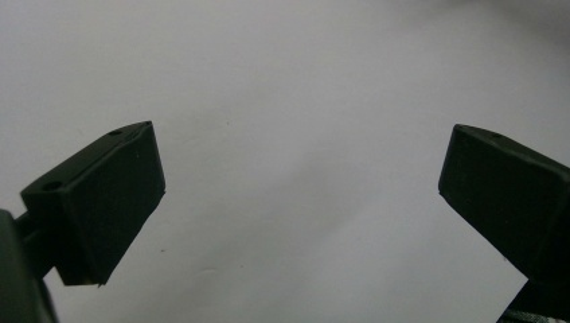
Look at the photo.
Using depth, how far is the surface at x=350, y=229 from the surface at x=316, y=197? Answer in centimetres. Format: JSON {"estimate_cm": 2.6}
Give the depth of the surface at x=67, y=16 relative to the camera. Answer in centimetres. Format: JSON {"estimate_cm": 21.4}
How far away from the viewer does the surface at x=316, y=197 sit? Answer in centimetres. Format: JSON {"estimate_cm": 17.2}
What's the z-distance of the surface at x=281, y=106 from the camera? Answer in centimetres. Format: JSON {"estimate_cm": 20.1}
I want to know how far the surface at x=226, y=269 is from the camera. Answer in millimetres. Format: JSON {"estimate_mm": 147}
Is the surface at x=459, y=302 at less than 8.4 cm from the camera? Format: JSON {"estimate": false}
